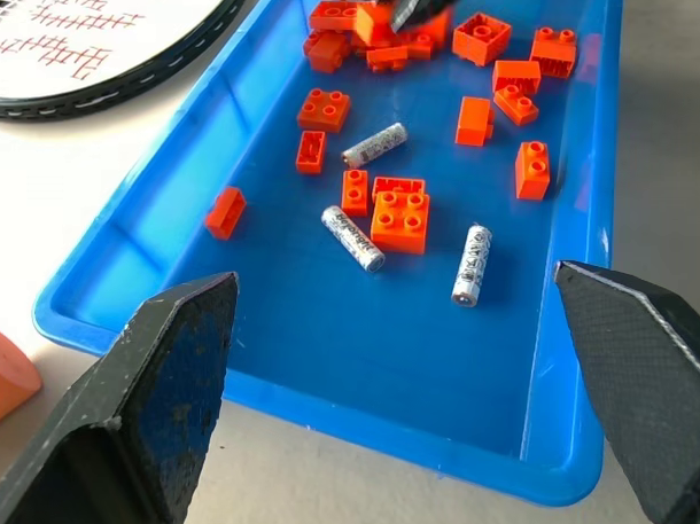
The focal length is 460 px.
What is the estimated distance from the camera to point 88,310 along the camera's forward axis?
0.722 feet

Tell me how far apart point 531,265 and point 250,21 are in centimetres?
23.4

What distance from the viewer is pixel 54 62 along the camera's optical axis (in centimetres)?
40.3

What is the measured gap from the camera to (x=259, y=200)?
29.0 centimetres

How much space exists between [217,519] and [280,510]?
0.095ft

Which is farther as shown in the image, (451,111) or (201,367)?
(451,111)

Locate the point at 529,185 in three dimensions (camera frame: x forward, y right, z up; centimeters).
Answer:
(25.7, 10.2, 4.4)

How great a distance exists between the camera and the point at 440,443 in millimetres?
152

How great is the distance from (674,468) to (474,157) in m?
0.245

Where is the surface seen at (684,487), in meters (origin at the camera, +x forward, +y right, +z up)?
(0.063, 0.047, -0.032)

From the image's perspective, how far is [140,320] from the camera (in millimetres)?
71

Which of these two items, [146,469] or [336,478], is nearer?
[146,469]

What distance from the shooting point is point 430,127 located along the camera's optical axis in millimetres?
306

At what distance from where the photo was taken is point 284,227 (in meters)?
0.278

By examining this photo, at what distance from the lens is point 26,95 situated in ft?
1.239

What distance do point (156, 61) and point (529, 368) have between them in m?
0.358

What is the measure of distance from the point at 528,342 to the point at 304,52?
27.2 centimetres

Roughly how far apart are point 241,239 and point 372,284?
86 millimetres

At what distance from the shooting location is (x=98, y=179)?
0.325 meters

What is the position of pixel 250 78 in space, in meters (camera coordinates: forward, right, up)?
(0.304, -0.066, 0.122)

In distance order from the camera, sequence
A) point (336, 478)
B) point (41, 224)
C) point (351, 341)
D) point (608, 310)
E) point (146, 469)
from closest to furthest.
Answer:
point (146, 469), point (608, 310), point (336, 478), point (351, 341), point (41, 224)

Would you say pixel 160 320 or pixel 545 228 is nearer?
pixel 160 320

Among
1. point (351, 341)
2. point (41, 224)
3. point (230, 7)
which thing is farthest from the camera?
point (230, 7)
